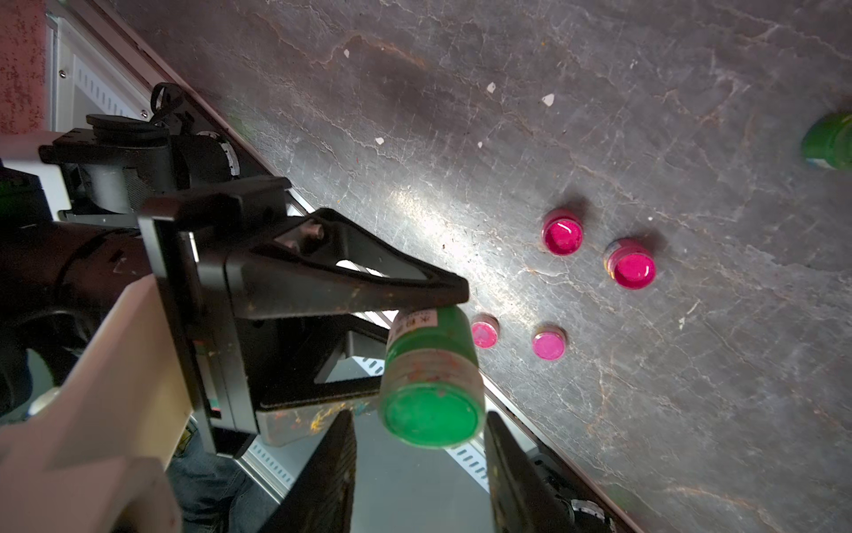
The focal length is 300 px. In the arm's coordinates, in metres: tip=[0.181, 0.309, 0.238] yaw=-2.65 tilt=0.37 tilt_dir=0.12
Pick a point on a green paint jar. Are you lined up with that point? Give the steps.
Green paint jar: at (433, 391)
Where the gripper would land: (422, 431)
Error right in the image ≈ 0.004 m
Error up in the image ≈ 0.017 m
Image right, in the arm's axes = (cos(yaw), sin(yaw)) = (cos(-2.65), sin(-2.65)) = (-0.882, -0.472)
Image up, in the arm's axes = (-sin(yaw), cos(yaw)) = (0.472, -0.882)
Move = error right · image right + error up · image up = 0.004 · (-0.882, -0.472) + 0.017 · (0.472, -0.882) = (0.004, -0.017) m
Target = tip + move = (0.181, 0.309) + (0.004, -0.017) = (0.185, 0.292) m
Length of the move = √(0.004² + (-0.017)²) = 0.017 m
Lined up (within 0.02 m)? 0.017 < 0.02, so yes
